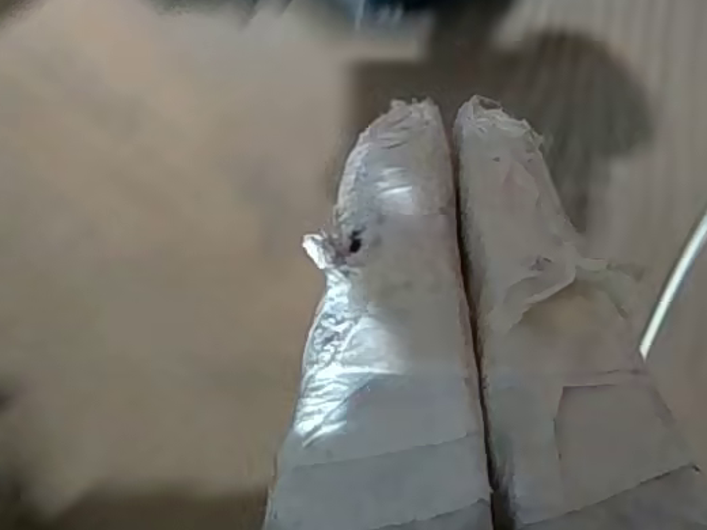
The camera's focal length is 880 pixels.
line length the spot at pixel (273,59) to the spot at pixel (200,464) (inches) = 11.9
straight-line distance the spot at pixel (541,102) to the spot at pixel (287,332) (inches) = 8.8
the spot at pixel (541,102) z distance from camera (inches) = 20.5
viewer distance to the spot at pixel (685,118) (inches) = 20.6
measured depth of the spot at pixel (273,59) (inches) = 20.1
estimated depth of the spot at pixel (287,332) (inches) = 23.4
